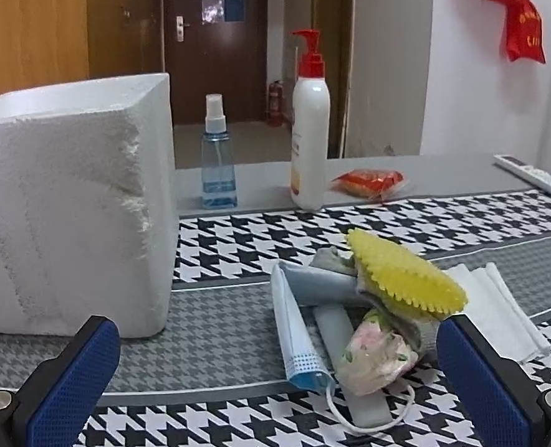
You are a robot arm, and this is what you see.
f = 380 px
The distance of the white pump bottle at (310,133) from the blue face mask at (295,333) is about 24.2 centimetres.
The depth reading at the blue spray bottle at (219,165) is 42.3 centimetres.
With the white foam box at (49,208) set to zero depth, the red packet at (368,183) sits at 26.5 centimetres.
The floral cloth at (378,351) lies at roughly 19.3 centimetres from the camera.
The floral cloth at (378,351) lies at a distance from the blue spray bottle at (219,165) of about 29.0 centimetres.
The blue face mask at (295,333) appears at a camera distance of 21.0 centimetres.
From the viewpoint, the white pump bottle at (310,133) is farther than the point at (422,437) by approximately 21.0 centimetres.
